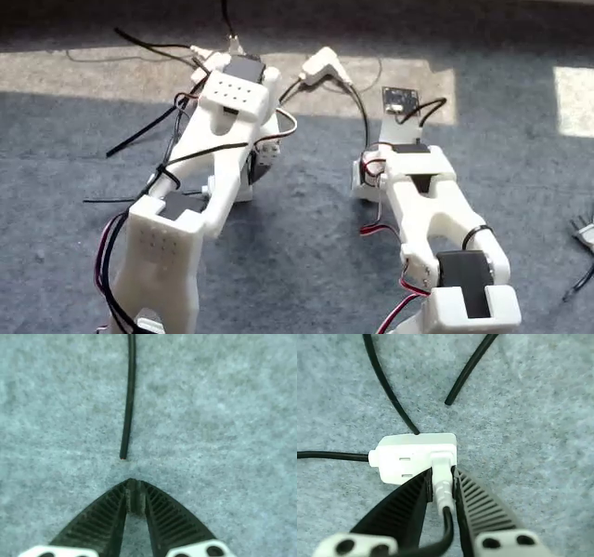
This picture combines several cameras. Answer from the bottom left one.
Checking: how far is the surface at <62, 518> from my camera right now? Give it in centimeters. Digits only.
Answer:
14.7
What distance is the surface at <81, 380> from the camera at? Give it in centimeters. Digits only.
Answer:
12.8
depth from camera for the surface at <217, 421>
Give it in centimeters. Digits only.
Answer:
12.9
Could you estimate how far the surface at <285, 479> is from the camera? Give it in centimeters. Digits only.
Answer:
13.3
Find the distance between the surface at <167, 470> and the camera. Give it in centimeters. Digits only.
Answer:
13.6
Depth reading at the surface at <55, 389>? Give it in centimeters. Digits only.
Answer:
13.0
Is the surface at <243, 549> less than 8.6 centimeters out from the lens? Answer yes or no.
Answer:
no
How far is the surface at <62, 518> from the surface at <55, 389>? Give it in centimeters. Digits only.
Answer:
8.8
